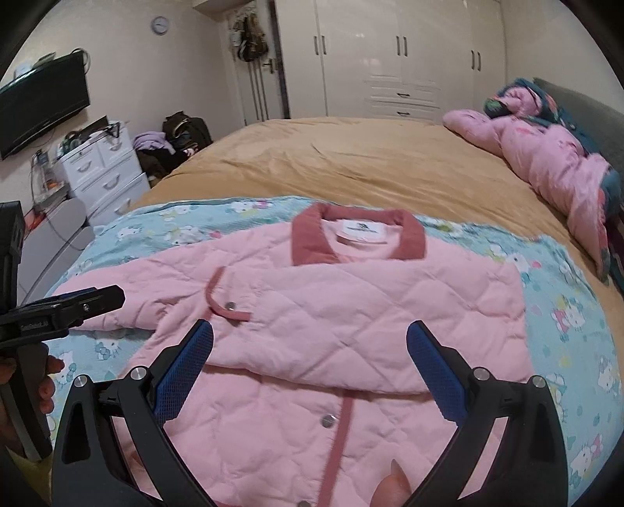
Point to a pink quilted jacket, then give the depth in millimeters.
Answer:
(374, 312), 249 millimeters

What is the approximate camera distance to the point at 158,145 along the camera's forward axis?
53.52 inches

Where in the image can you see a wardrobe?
(390,55)

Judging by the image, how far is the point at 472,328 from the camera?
0.766 feet

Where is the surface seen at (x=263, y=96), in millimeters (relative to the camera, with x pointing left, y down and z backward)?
(589, -2014, -2482)

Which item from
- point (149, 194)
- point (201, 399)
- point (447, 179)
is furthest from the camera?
point (149, 194)

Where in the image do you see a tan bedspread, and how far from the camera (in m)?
[351, 156], 0.785 m

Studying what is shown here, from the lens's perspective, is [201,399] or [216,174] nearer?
[201,399]

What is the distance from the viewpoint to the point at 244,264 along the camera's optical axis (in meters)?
0.373

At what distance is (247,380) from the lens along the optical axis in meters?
0.242

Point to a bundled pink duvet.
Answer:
(558, 164)

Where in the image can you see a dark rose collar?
(308, 242)

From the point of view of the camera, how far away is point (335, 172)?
2.207 feet

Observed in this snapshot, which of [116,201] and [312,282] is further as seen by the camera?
[116,201]

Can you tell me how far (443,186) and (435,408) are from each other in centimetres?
59.0

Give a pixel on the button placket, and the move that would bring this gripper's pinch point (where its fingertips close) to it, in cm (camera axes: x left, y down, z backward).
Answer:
[339, 429], offset (-2.8, 13.6, -6.2)

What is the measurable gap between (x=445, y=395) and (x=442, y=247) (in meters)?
0.357

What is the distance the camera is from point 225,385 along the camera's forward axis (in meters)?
0.236

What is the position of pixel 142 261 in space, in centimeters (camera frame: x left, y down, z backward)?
(33.8, 1.0, -39.5)

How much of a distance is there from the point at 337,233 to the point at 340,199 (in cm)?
16.2

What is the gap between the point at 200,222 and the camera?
533 millimetres

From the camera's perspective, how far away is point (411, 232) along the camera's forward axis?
38.3cm

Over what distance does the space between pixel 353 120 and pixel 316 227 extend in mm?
1255
